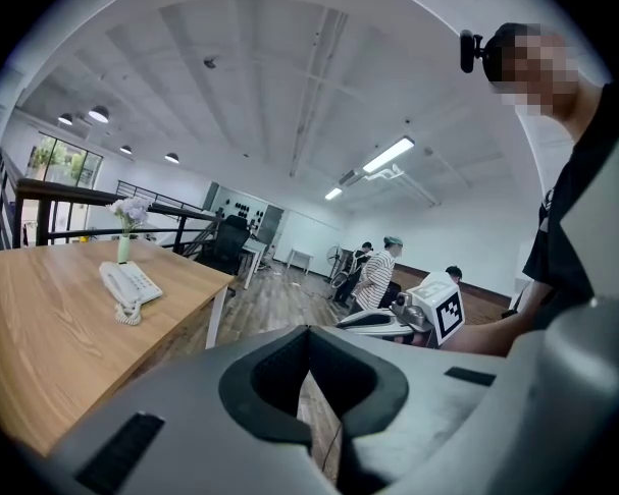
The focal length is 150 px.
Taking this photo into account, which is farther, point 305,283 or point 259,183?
point 259,183

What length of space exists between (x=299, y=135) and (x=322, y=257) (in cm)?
404.5

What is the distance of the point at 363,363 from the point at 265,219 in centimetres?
595.3

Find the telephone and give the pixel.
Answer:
(129, 285)

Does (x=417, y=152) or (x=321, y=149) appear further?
(x=321, y=149)

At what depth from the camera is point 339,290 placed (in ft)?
12.11

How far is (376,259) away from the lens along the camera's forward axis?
5.306ft

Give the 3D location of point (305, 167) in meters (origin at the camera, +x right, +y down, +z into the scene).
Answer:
(-0.125, -2.549, 4.604)

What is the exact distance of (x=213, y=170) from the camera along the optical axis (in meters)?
4.86

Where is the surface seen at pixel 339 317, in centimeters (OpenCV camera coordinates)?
(57.5, 135.2, 280.0)

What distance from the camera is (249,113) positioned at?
285.9 centimetres

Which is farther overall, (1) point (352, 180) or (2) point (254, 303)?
(1) point (352, 180)

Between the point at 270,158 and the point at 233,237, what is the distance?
12.807 feet

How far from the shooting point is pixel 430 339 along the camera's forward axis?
163 millimetres

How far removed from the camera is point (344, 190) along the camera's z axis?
187.14 inches

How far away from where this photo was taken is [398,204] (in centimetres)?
360.6

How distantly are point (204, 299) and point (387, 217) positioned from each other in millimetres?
4306

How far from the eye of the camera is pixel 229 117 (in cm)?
308.5
